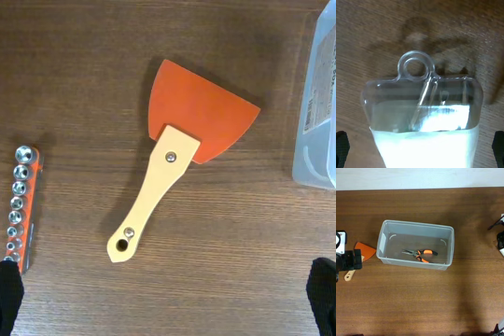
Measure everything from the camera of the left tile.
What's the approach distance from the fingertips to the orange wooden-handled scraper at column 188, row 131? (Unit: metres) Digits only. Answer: 0.187
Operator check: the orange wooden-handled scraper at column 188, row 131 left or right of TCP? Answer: right
